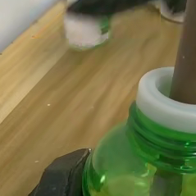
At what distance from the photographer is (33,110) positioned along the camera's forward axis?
336 millimetres

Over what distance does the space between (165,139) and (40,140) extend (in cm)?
25.6

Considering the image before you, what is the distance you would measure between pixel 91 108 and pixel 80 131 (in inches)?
1.26

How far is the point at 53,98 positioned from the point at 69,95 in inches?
0.66

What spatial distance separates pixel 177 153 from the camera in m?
0.066

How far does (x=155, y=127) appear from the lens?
0.217ft

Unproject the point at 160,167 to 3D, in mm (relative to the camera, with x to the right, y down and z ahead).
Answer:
(14, 15, 68)

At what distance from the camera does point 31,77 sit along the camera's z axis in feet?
1.196

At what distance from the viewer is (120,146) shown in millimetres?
75

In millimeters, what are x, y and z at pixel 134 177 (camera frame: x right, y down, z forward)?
(8, 18, 70)

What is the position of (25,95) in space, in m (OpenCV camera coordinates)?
(-0.075, -0.002, 0.348)

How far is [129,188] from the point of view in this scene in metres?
0.069

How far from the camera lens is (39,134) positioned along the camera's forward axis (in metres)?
0.315

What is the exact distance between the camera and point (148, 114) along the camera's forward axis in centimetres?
6.7

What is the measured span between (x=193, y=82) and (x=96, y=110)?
0.897 feet

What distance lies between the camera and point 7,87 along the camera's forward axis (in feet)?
1.160

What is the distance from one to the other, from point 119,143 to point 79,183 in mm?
14
